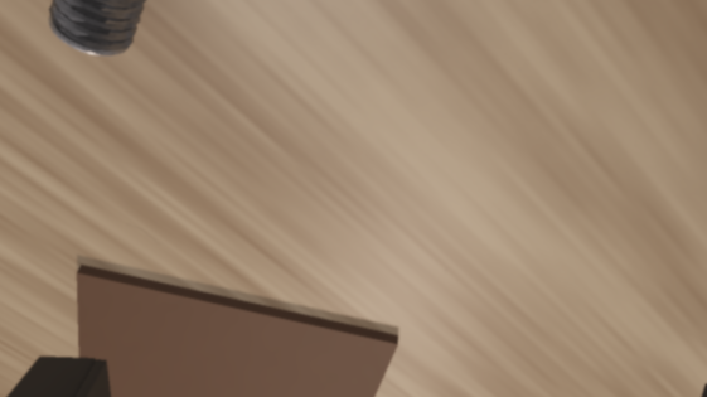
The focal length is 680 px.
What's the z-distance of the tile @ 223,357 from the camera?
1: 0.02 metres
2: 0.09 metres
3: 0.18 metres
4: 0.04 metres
3
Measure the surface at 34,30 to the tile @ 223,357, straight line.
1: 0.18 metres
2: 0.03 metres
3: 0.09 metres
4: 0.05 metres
3
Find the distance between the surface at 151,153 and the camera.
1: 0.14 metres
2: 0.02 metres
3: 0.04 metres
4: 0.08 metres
1
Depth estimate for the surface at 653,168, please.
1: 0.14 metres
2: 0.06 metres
1
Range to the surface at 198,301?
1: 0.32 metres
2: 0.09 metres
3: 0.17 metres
3
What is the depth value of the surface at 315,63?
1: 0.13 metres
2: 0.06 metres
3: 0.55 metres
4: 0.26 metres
1
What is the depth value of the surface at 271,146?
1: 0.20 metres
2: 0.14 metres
2
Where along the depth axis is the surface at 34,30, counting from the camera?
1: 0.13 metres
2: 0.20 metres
1
